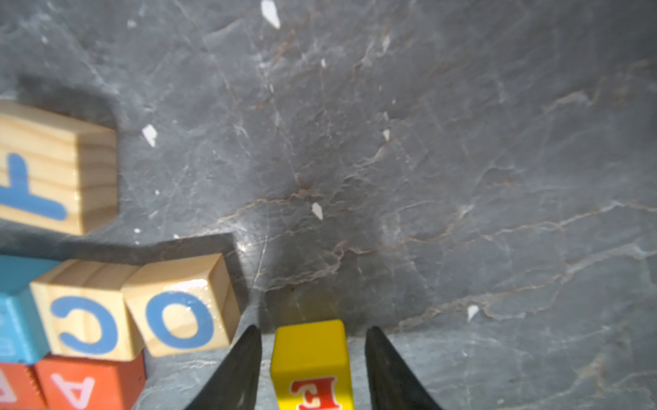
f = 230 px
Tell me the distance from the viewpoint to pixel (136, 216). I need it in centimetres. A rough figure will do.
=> 8
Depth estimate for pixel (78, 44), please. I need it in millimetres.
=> 65
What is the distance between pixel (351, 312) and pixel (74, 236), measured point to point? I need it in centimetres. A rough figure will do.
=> 11
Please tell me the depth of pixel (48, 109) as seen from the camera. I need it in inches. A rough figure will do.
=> 3
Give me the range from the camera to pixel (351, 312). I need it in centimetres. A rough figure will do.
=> 10
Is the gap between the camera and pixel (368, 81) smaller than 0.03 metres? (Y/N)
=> N
